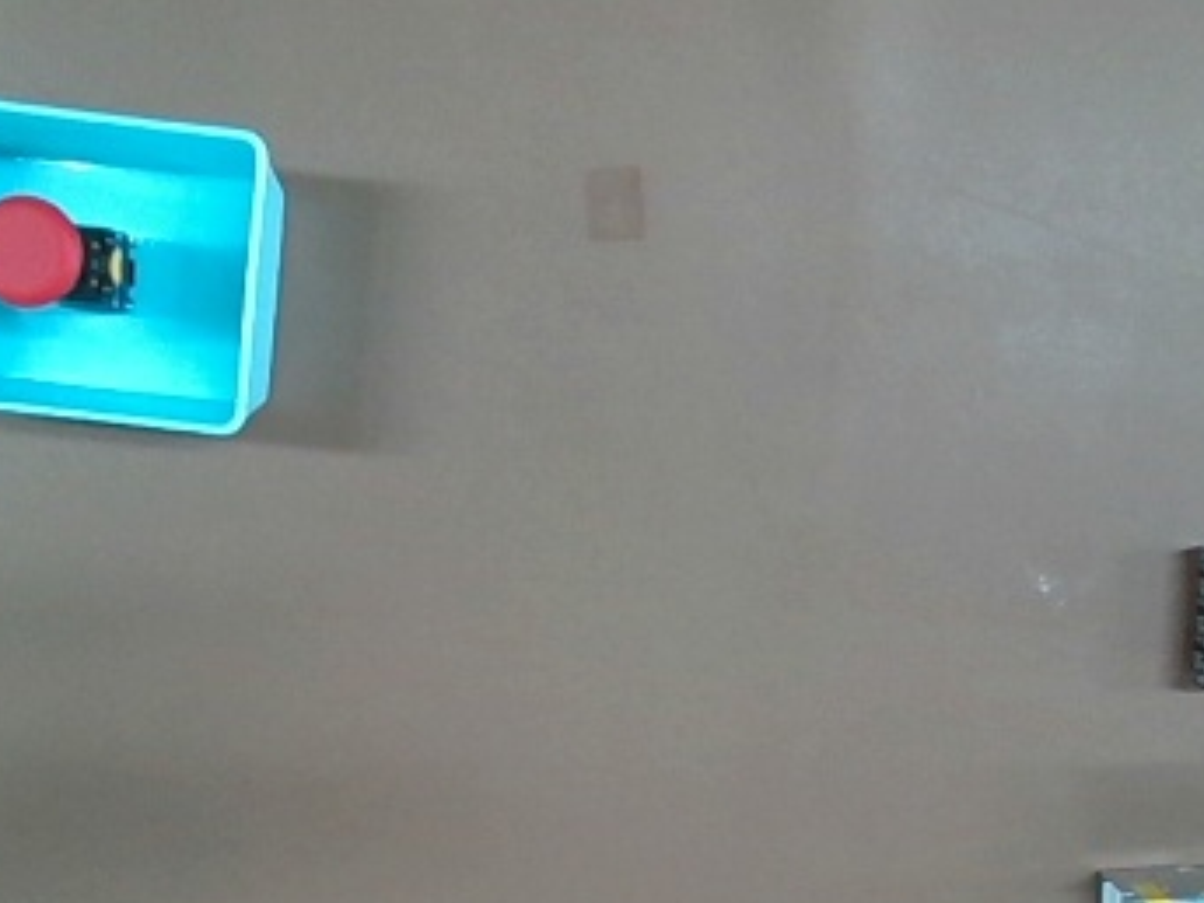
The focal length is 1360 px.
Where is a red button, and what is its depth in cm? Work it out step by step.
Position in the image: (26, 243)
Edges: (26, 197), (26, 306)
Span in pixels = 306 - 197 = 109 px
Physical span ≈ 3.7 cm
Depth = focal length × physical span / span in pixels = 1360 × 3.7 / 109 = 46.2 cm
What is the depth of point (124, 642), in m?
0.570
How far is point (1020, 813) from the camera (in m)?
0.606
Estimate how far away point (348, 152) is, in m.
0.551
